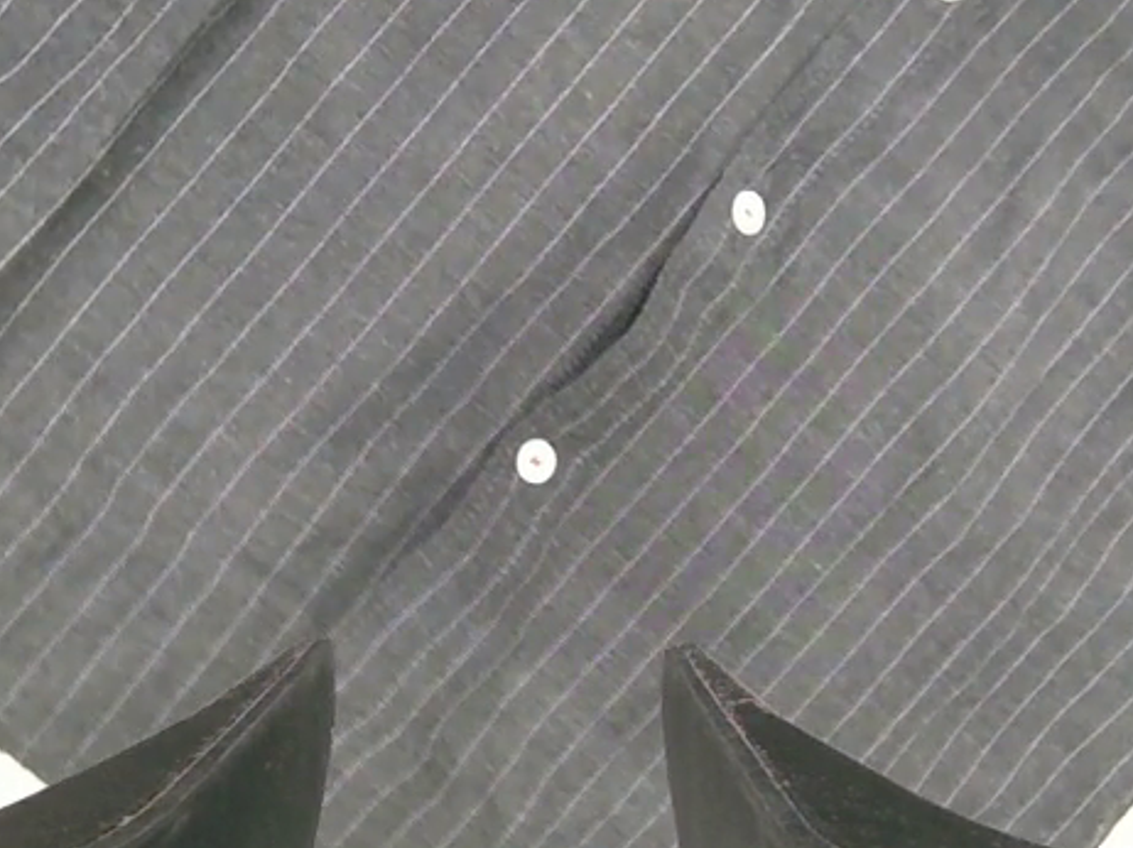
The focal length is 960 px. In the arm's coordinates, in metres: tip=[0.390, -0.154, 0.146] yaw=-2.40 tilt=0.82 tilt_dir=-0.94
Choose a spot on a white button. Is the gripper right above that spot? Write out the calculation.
White button: at (538, 459)
Where the gripper would land: (464, 584)
Error right in the picture ≈ 0.020 m
Error up in the picture ≈ 0.035 m
Picture right, in the arm's axes = (cos(yaw), sin(yaw)) = (cos(-2.40), sin(-2.40)) = (-0.737, -0.675)
Picture up, in the arm's axes = (-sin(yaw), cos(yaw)) = (0.675, -0.737)
Move = error right × picture right + error up × picture up = 0.020 × (-0.737, -0.675) + 0.035 × (0.675, -0.737) = (0.009, -0.039) m
Goal = tip + move = (0.390, -0.154) + (0.009, -0.039) = (0.399, -0.193) m
Distance to move = √(0.009² + (-0.039)²) = 0.040 m
Lined up (within 0.02 m)? 0.040 ≥ 0.02, so no
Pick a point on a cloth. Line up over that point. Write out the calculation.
Cloth: at (182, 273)
Where the gripper would land: (464, 584)
Error right in the picture ≈ -0.074 m
Error up in the picture ≈ 0.085 m
Picture right, in the arm's axes = (cos(yaw), sin(yaw)) = (cos(-2.40), sin(-2.40)) = (-0.737, -0.675)
Picture up, in the arm's axes = (-sin(yaw), cos(yaw)) = (0.675, -0.737)
Move = error right × picture right + error up × picture up = -0.074 × (-0.737, -0.675) + 0.085 × (0.675, -0.737) = (0.112, -0.013) m
Goal = tip + move = (0.390, -0.154) + (0.112, -0.013) = (0.502, -0.167) m
Distance to move = √(0.112² + (-0.013)²) = 0.113 m
Already lined up (within 0.02 m)? 0.113 ≥ 0.02, so no
